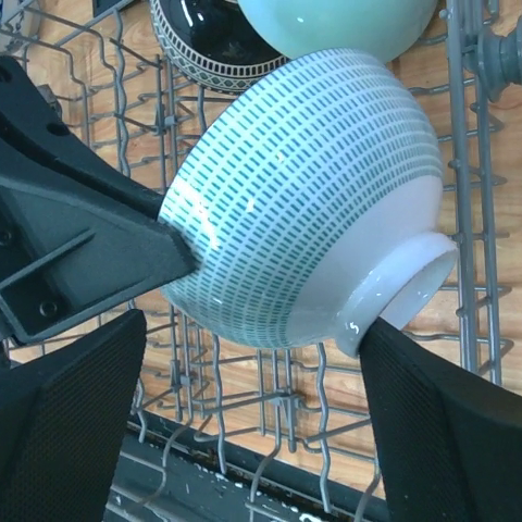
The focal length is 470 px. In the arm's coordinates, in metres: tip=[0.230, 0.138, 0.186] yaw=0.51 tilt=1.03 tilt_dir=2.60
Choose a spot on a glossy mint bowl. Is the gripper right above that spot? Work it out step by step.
Glossy mint bowl: at (302, 198)
Where the gripper would land: (249, 319)
Gap right in the picture ≈ 0.029 m
Gap up in the picture ≈ 0.035 m
Picture right, in the arm's axes = (cos(yaw), sin(yaw)) = (cos(0.51), sin(0.51)) = (0.873, 0.488)
Picture up, in the arm's axes = (-sin(yaw), cos(yaw)) = (-0.488, 0.873)
Move = gap right × picture right + gap up × picture up = 0.029 × (0.873, 0.488) + 0.035 × (-0.488, 0.873) = (0.008, 0.045) m
New position = tip + move = (0.230, 0.138) + (0.008, 0.045) = (0.238, 0.183) m
Length of the move = √(0.008² + 0.045²) = 0.046 m
Lined up (within 0.02 m)? 0.046 ≥ 0.02, so no
